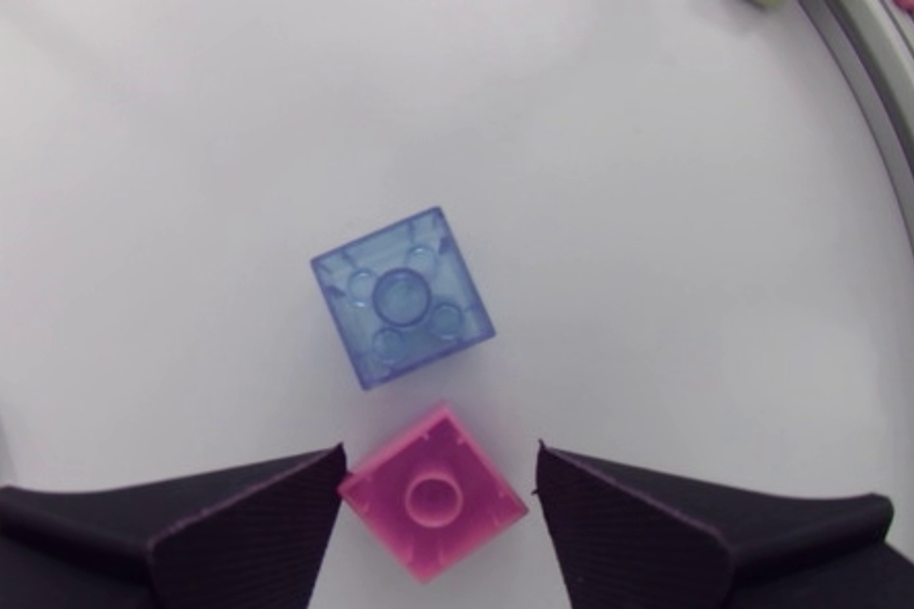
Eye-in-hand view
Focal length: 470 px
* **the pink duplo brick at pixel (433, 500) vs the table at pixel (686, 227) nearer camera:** The pink duplo brick
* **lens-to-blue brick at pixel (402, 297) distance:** 4.0 inches
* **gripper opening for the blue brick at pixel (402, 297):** 1.2 inches
